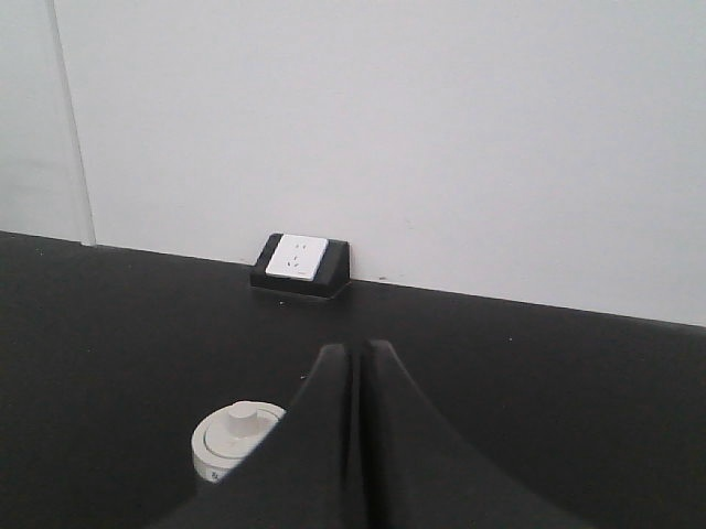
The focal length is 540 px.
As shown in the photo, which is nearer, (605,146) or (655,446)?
(655,446)

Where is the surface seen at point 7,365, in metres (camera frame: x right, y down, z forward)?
(-0.434, 0.149, 0.687)

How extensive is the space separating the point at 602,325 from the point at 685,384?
0.149 meters

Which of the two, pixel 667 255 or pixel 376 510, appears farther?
pixel 667 255

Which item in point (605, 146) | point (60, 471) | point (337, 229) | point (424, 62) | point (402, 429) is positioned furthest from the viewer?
point (337, 229)

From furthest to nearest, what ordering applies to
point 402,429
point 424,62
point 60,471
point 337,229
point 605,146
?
point 337,229
point 424,62
point 605,146
point 60,471
point 402,429

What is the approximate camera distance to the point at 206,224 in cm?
102.0

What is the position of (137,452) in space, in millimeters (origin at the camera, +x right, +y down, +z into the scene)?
(-210, 201, 533)

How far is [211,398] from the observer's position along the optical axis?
617mm

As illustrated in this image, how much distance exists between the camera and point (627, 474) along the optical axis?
0.500m

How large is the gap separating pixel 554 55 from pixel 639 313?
1.270 feet

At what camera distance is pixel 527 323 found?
30.60 inches

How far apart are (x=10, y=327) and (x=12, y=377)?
0.152 meters

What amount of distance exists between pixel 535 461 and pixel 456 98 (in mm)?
497

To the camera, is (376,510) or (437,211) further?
(437,211)

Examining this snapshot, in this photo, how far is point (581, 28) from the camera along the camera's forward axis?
2.301 feet

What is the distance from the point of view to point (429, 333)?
75.4cm

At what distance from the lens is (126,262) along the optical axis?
40.37 inches

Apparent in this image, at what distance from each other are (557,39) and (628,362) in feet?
1.392

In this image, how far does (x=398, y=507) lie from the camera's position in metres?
0.072

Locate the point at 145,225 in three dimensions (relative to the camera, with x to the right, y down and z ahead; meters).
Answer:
(-0.410, -0.043, 1.074)

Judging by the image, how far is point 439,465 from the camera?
73 mm

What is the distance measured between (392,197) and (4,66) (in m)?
0.812
